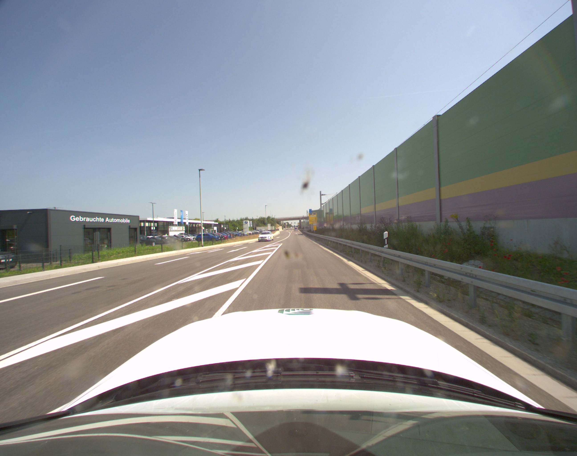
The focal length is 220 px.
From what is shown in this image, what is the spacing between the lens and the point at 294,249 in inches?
625

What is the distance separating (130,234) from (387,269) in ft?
96.6

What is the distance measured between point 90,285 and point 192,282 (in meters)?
3.37

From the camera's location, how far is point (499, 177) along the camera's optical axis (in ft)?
21.9

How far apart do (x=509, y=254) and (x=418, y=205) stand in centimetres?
580

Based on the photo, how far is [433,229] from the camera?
28.6 feet

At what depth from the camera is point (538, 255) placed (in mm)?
5171

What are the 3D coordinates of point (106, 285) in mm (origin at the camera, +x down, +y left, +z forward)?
(1799, 5751, 6661)

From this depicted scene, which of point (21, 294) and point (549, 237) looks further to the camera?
point (21, 294)

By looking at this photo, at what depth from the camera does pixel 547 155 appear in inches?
213

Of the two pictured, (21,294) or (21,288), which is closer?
(21,294)

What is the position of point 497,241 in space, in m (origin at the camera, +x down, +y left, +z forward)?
(0.45, -6.30, 6.64)

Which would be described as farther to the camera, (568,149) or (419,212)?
(419,212)

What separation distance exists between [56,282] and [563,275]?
1391cm

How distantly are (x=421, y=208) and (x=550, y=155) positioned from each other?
18.1 ft

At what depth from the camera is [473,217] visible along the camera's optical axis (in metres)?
7.74

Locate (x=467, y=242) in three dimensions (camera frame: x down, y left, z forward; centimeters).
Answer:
(53, -614, 757)

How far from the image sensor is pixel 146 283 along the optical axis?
262 inches

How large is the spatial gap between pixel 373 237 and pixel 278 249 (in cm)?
692

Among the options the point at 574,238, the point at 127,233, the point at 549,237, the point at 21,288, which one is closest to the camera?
the point at 574,238

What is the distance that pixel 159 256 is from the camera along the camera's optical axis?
50.3ft

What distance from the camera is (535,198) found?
5.70m

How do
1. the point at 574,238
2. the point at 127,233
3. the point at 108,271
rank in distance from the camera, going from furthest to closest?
1. the point at 127,233
2. the point at 108,271
3. the point at 574,238
